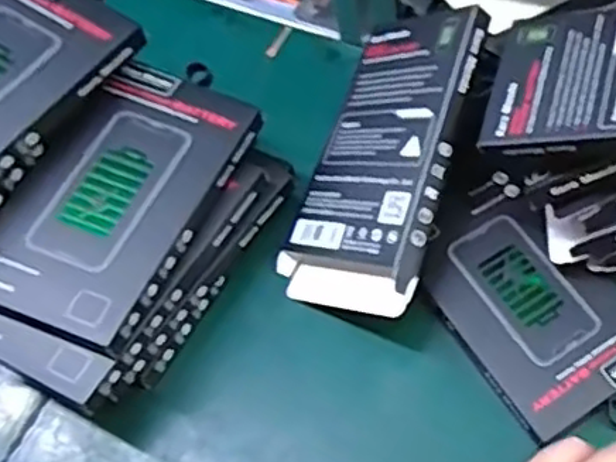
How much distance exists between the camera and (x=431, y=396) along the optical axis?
0.373 m

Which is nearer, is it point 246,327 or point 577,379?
point 577,379

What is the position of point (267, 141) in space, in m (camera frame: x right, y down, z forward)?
(-0.019, -0.048, 0.451)

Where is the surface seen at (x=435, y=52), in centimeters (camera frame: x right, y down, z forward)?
(6.3, -8.6, 38.2)

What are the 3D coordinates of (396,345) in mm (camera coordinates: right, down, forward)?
(44, 57, 390)

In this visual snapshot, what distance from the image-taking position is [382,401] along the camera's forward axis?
14.80 inches

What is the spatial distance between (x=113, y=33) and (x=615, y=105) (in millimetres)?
227

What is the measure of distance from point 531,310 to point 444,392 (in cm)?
5.8

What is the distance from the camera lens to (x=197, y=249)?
378mm

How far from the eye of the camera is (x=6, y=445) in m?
0.390

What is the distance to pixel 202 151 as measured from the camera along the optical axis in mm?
386

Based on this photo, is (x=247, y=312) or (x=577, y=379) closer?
(x=577, y=379)

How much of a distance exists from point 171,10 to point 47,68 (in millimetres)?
137

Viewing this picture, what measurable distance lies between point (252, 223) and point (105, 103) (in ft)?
0.279

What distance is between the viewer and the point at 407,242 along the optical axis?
354 mm

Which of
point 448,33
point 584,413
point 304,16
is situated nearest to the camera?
point 584,413

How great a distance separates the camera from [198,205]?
0.377 meters

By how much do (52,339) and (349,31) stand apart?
0.773ft

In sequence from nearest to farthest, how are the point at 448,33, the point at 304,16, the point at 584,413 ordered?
the point at 584,413
the point at 448,33
the point at 304,16

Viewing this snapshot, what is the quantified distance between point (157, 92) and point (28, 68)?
2.10 inches

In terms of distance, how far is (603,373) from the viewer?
13.41 inches

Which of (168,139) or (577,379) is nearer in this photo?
(577,379)

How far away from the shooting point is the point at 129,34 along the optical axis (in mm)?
398
